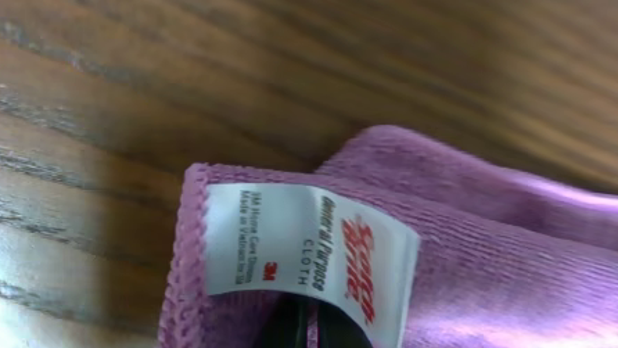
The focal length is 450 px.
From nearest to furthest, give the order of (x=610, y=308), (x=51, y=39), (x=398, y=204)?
(x=51, y=39), (x=398, y=204), (x=610, y=308)

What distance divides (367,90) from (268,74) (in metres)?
0.024

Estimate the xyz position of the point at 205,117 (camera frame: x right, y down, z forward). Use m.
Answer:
(-0.022, -0.012, 0.095)

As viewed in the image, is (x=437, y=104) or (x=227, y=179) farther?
(x=437, y=104)

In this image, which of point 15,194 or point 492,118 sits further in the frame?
point 492,118

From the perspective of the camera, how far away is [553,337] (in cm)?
12.5

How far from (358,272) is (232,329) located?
27 millimetres

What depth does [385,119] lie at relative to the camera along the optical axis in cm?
10.9

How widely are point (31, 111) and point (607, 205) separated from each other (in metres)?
0.150

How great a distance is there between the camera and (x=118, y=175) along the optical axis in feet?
0.300

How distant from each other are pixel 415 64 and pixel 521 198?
0.154ft

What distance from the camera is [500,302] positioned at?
11.5 centimetres

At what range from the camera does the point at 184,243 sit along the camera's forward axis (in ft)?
0.274

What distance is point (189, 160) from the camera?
96 millimetres

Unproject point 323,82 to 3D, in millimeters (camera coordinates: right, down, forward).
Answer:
(3, -21, 102)

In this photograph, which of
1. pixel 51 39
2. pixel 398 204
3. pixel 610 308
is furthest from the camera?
pixel 610 308

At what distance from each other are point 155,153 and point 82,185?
0.015m

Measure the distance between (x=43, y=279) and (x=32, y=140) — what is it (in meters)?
0.028

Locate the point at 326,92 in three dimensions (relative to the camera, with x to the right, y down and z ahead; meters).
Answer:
(0.004, -0.019, 0.103)

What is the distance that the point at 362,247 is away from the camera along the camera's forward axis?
9.0 cm

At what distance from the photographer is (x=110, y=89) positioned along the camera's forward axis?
8.8 centimetres

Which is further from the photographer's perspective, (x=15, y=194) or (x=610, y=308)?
(x=610, y=308)

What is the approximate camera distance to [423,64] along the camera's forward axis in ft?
0.360
